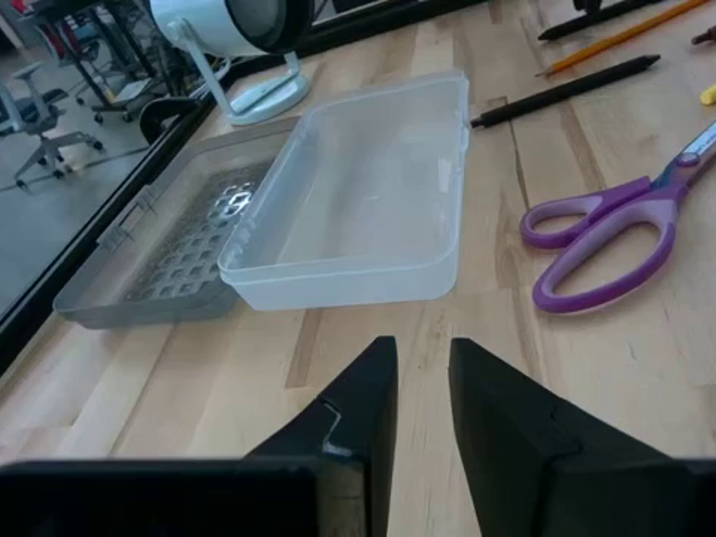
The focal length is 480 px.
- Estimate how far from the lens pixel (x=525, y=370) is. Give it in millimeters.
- The camera is 207 mm from pixel (x=525, y=370).
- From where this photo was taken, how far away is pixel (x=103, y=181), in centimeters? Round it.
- About 337 cm from the camera.
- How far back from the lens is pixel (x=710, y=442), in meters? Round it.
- Roughly 0.16 m from the viewpoint.
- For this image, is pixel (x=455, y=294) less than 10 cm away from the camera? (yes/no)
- No
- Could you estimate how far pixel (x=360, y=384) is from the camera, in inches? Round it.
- Around 3 in.
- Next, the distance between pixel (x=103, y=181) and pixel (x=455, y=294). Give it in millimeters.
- I'd say 3639 mm.
